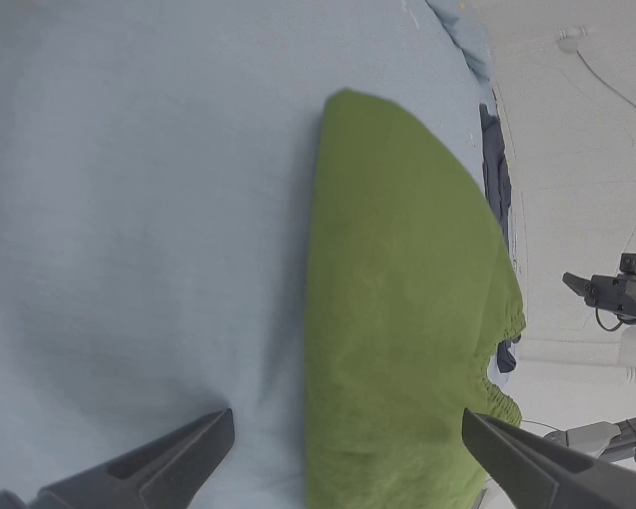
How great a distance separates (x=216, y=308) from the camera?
84 mm

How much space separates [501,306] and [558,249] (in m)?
0.761

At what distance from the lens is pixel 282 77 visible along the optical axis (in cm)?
11.6

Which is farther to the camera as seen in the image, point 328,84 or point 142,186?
point 328,84

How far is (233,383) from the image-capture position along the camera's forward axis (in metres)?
0.082

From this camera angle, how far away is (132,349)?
64 mm

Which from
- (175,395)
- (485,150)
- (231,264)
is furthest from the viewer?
(485,150)

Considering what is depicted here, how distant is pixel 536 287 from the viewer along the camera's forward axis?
0.651 m

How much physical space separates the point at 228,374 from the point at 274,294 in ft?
0.118

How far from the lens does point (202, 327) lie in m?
0.079

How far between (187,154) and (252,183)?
28mm

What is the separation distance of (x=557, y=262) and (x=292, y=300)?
0.944 metres

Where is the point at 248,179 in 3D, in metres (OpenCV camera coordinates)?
(-0.028, -0.030, 0.100)

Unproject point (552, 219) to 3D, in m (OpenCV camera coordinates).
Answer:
(0.788, -0.153, 0.637)

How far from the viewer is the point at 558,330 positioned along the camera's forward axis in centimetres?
56.5

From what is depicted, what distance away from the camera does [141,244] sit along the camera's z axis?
0.233 ft

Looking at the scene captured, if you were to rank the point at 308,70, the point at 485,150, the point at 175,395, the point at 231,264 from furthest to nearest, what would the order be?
the point at 485,150, the point at 308,70, the point at 231,264, the point at 175,395

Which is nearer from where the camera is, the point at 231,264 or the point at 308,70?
the point at 231,264

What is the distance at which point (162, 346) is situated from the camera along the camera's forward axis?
0.230 ft

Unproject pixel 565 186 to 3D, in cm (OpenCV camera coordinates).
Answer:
(83.4, -27.4, 60.8)

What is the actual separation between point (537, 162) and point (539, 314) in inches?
21.94

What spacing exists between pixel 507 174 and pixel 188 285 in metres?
0.802
